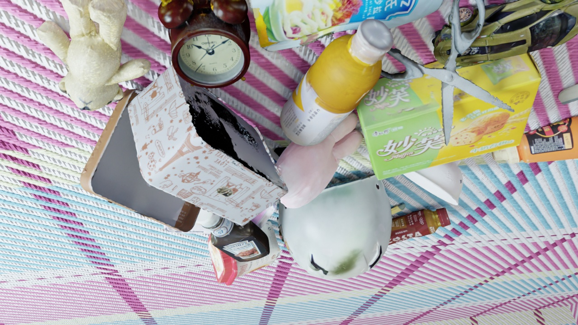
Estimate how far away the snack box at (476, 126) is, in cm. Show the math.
Opposite edges: (360, 125), (541, 80)
Actual span ~ 25.2 cm
Span in the image = sqrt((541 - 360)**2 + (125 - 80)**2) = 187 px
Focal length ~ 410 px
Distance = focal length * actual span / span in the image = 410 * 25.2 / 187 = 55.3 cm
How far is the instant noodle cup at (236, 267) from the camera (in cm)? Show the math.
Opposite edges: (211, 261), (278, 244)
Actual span ~ 14.2 cm
Span in the image = sqrt((278 - 211)**2 + (261 - 244)**2) = 69 px
Distance = focal length * actual span / span in the image = 410 * 14.2 / 69 = 84.4 cm
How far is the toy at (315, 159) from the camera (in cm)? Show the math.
Opposite edges: (353, 113), (280, 202)
Actual span ~ 16.5 cm
Span in the image = sqrt((353 - 280)**2 + (202 - 113)**2) = 115 px
Distance = focal length * actual span / span in the image = 410 * 16.5 / 115 = 58.8 cm
